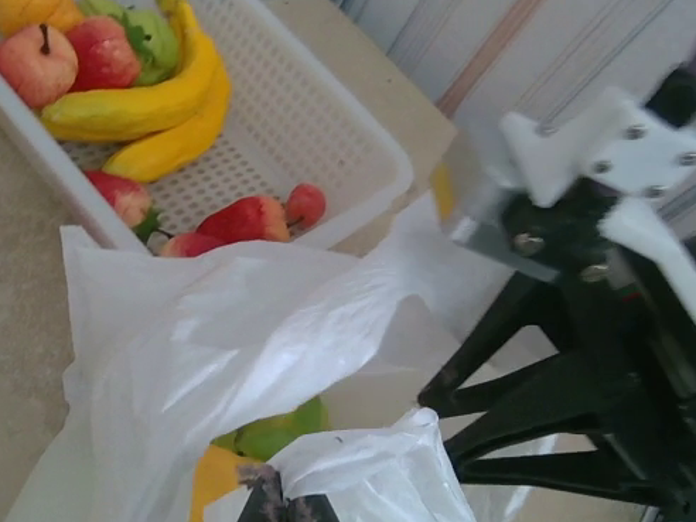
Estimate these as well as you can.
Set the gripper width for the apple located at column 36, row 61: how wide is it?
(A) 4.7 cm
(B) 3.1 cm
(A)
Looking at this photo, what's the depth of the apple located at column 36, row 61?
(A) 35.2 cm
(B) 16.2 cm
(A)
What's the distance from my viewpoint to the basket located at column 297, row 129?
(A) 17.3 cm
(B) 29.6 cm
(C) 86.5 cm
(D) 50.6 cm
(D)
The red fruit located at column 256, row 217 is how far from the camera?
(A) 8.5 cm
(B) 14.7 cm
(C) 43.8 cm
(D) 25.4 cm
(C)
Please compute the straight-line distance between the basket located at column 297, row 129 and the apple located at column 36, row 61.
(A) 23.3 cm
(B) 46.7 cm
(A)
